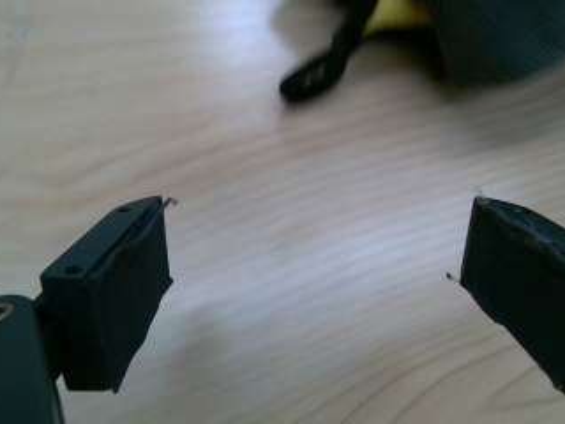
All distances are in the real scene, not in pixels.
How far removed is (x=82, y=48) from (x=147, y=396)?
0.166 metres

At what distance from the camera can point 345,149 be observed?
0.549ft

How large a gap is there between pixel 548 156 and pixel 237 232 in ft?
0.474

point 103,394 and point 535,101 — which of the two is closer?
point 103,394

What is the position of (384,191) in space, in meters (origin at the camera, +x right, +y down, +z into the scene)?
(0.042, -0.008, 0.158)

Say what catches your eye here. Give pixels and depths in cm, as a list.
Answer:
- strap [327, 60]: 17.6 cm

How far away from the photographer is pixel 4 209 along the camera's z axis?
0.142 meters

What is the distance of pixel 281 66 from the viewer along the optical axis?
19.1 centimetres

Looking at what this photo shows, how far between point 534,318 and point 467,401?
6.1 cm

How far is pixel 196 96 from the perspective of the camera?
0.177 meters

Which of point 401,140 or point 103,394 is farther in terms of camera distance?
point 401,140

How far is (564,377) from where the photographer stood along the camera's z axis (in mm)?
68

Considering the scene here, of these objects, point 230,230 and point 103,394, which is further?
point 230,230

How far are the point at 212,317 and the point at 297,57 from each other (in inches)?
5.33

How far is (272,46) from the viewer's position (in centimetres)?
19.8

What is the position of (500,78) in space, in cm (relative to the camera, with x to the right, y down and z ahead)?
(10.1, -6.2, 17.8)

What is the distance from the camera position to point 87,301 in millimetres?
64

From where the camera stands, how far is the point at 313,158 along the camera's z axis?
0.164 m
